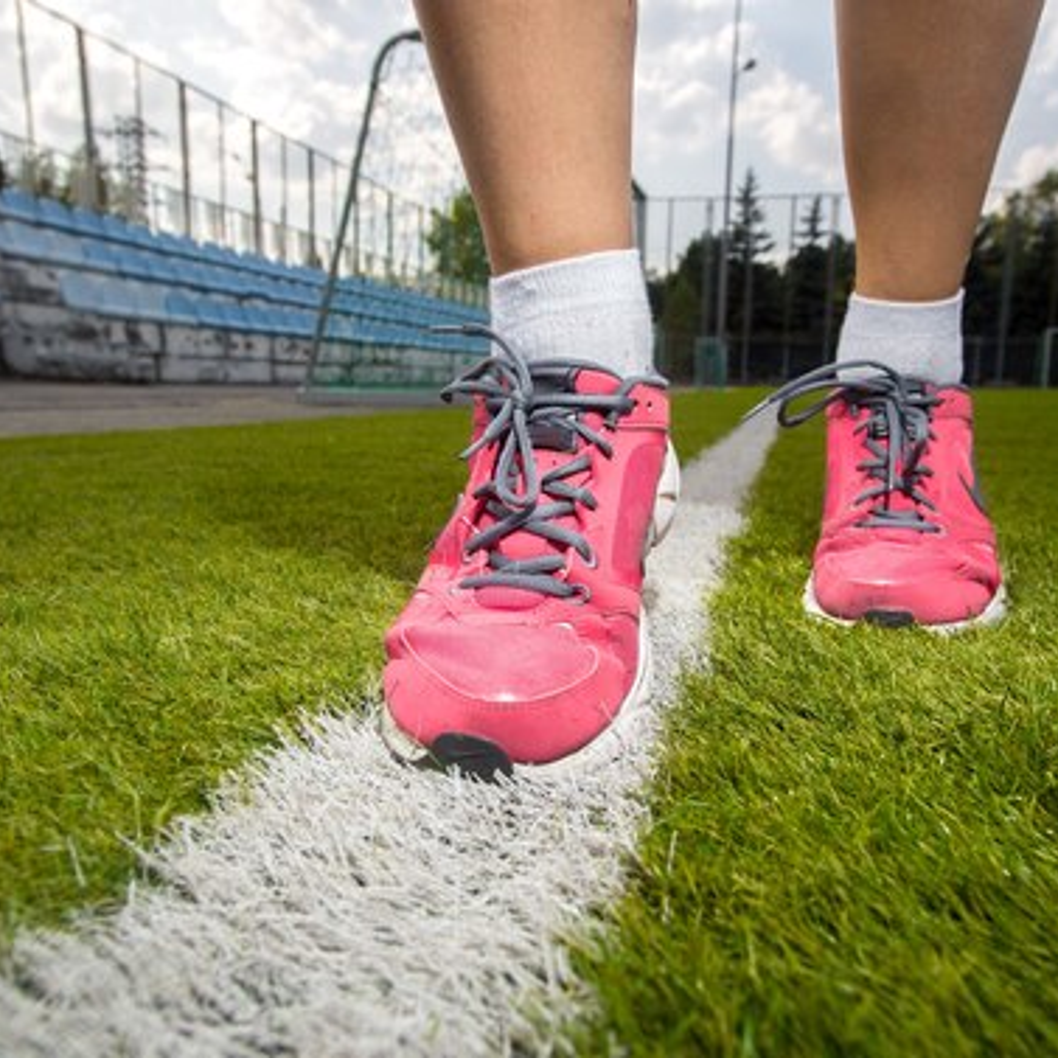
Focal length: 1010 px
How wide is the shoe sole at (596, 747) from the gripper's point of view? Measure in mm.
My estimate is 88 mm.
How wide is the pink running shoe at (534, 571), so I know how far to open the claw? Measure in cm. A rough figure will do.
Probably around 9 cm.
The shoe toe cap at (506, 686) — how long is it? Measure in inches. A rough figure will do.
My estimate is 4 in.
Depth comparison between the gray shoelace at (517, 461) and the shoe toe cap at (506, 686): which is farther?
The gray shoelace is more distant.
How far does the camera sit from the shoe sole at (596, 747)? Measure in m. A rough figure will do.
Its depth is about 0.40 m.
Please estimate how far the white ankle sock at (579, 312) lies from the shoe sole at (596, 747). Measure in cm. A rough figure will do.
Just about 22 cm.
